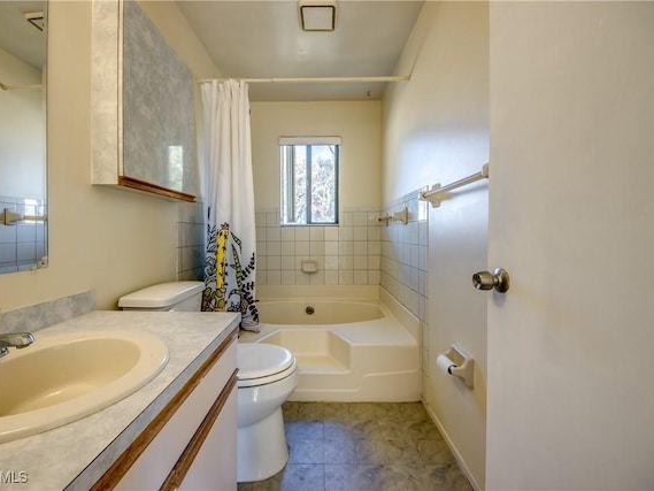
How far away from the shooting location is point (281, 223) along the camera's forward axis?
2.94m

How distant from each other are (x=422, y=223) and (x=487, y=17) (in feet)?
3.19

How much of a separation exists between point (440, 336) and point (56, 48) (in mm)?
1908

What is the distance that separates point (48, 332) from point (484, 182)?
1.46 m

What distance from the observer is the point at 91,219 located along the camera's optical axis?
1.03 m

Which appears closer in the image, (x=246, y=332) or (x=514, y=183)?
(x=514, y=183)

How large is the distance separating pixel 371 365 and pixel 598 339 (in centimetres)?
157

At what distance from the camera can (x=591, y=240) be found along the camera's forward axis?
436mm

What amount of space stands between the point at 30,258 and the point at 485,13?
5.57 feet

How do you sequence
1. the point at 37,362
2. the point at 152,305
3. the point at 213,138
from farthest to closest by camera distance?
the point at 213,138
the point at 152,305
the point at 37,362

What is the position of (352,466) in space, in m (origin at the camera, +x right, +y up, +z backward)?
(0.11, -0.99, -1.33)

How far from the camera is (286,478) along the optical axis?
1.25 metres

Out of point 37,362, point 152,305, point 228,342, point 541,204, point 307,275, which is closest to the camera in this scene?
point 541,204

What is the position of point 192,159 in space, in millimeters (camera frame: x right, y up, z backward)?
(-767, 488, -1648)

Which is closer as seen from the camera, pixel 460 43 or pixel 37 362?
pixel 37 362

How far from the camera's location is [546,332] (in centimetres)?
52

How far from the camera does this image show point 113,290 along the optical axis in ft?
3.74

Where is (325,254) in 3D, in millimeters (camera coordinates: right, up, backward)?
(-19, -92, -2933)

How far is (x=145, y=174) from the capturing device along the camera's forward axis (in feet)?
3.91

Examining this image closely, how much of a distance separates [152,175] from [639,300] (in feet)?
4.85

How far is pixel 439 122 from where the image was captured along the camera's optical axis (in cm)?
151

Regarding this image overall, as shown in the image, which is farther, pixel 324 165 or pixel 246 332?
pixel 324 165

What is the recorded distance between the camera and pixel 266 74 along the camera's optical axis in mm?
2437
